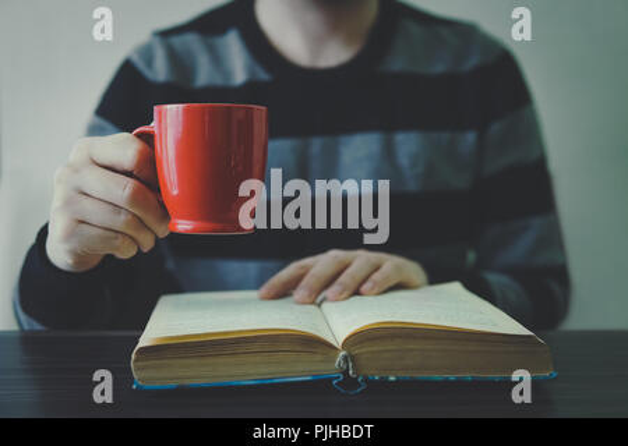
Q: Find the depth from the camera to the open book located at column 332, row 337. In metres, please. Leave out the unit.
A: 0.565
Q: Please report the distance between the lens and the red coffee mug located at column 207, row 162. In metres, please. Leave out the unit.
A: 0.567
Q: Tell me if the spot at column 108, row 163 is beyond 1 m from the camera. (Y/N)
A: N.
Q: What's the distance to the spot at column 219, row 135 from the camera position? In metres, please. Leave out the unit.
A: 0.563
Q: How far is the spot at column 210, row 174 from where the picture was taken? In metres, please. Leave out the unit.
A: 0.570
